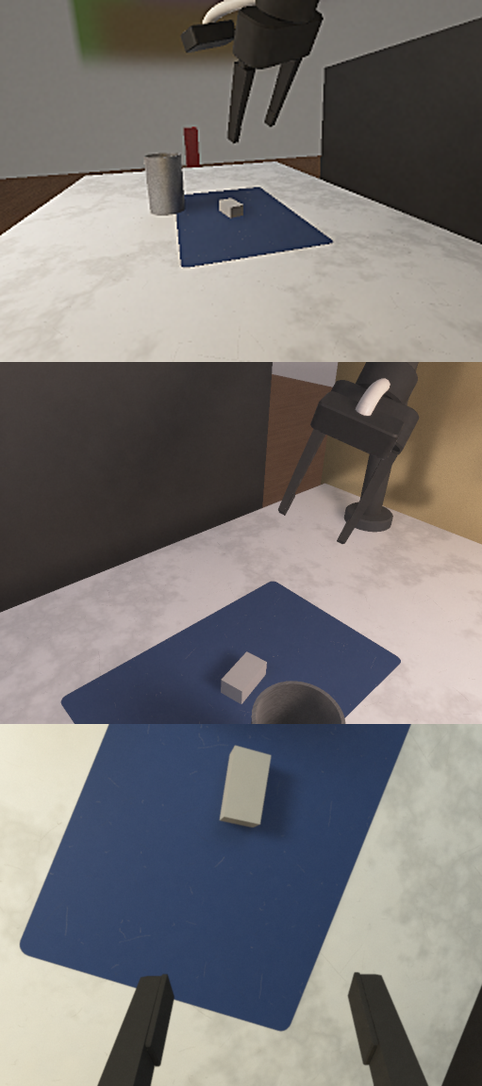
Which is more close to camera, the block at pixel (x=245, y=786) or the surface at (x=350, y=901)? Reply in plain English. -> The block at pixel (x=245, y=786) is in front.
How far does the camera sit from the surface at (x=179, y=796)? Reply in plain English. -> 0.264 m.
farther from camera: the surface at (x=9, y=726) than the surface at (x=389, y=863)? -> No.
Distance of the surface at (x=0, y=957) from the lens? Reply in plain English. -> That's 0.249 m.
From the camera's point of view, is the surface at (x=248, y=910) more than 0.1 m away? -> Yes.
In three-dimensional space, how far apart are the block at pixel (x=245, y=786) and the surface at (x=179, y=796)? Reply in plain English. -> roughly 0.051 m
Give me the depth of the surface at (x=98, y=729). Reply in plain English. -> The depth is 0.248 m.
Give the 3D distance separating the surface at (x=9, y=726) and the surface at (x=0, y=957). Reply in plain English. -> Just about 0.154 m.
